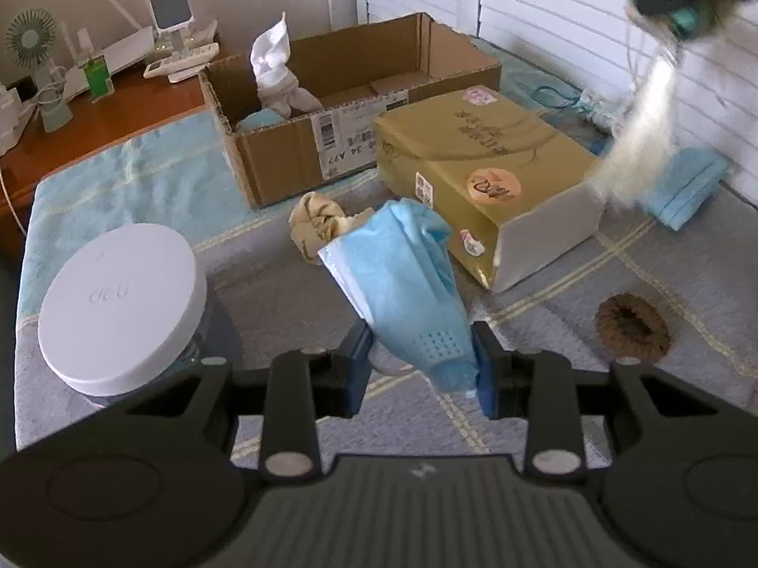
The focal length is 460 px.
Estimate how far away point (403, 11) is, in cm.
82.0
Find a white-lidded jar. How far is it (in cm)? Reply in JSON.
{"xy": [130, 309], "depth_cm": 17.4}
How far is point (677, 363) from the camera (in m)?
0.222
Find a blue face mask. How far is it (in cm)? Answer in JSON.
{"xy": [392, 265], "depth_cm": 14.4}
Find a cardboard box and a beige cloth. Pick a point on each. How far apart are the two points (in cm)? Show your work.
Cardboard box: pixel (494, 169), depth ~ 25.6 cm
Beige cloth: pixel (317, 218), depth ~ 28.0 cm
Offset in the image plane ~ 11.0 cm
Depth offset = 28.0 - 25.6 = 2.4 cm
Total distance = sqrt(offset in the image plane**2 + depth offset**2) = sqrt(11.0**2 + 2.4**2) = 11.3 cm
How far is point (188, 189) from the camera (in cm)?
34.5
